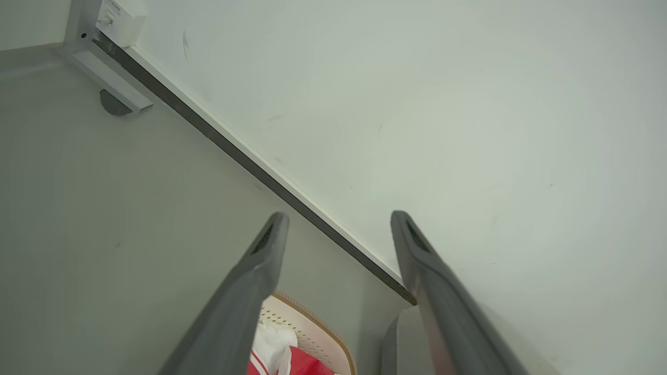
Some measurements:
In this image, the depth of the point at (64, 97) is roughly 504 millimeters.
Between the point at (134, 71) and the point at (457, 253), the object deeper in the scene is the point at (457, 253).
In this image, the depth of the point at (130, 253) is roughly 450 millimeters.
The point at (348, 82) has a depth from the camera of 588 millimeters.
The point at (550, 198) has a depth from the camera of 662 millimeters.
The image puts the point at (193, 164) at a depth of 648 millimeters.
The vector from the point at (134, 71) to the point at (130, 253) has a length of 495 millimeters.
